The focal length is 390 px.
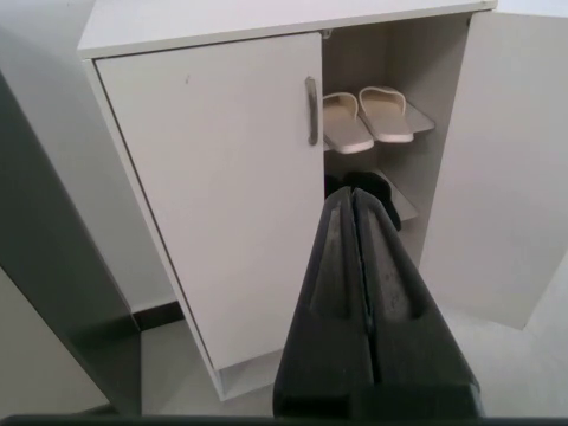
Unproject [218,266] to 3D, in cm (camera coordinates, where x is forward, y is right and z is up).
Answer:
(56.5, -9.3, -7.7)

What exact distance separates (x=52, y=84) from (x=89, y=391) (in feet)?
1.572

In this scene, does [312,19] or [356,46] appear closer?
[312,19]

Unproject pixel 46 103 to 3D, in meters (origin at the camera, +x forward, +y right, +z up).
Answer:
(0.619, -0.357, 0.166)

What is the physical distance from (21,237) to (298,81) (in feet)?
1.338

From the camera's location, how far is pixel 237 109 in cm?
43.0

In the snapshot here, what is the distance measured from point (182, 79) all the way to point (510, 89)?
440 millimetres

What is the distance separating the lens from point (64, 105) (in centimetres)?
62.7

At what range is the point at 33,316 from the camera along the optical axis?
53.0 cm

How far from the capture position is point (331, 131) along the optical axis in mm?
616

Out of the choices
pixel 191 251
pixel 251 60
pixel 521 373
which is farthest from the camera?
pixel 521 373

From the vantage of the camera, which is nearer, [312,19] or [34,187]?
[312,19]

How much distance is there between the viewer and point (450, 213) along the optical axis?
2.163 ft

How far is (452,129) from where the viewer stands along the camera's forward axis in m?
0.572

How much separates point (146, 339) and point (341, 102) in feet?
2.296

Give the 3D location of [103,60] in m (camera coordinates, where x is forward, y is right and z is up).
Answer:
(0.371, -0.164, 0.140)

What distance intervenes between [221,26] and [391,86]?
0.400m

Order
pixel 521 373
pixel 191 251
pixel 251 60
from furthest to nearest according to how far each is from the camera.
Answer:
pixel 521 373, pixel 191 251, pixel 251 60

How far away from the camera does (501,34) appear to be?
483mm

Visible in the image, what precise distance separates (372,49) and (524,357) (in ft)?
2.380

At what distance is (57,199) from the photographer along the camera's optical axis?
2.191ft

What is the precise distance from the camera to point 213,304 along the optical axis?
0.615 m
